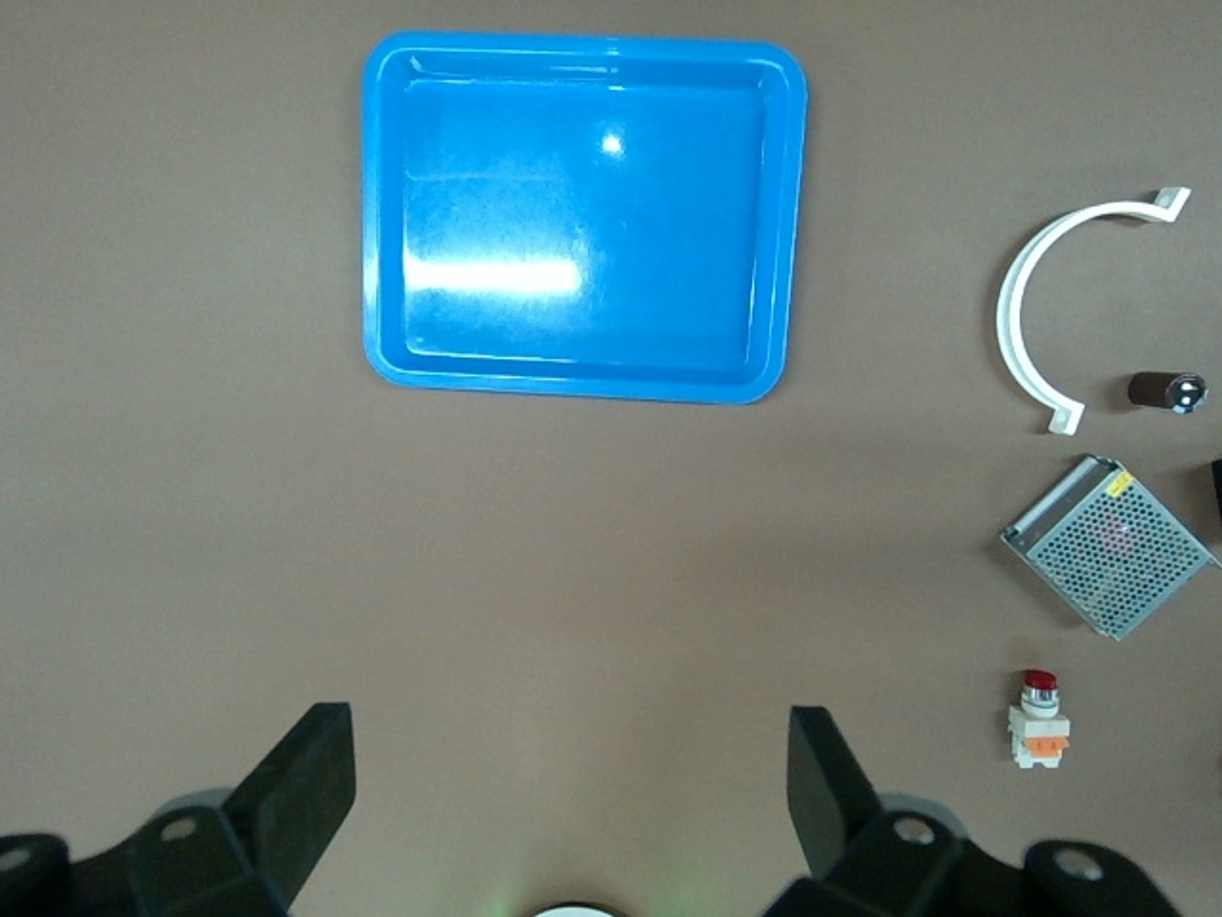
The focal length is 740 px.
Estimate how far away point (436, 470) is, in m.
0.63
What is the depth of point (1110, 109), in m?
0.56
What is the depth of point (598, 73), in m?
0.56
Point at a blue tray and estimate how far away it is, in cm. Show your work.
Pixel: (583, 381)
Endpoints: (364, 211), (797, 224)
Apparent size = √((797 − 364)² + (224 − 211)²) = 433 px
True size ≈ 33.3 cm
Depth = focal length × true size / apparent size = 740 × 33.3 / 433 = 56.9 cm
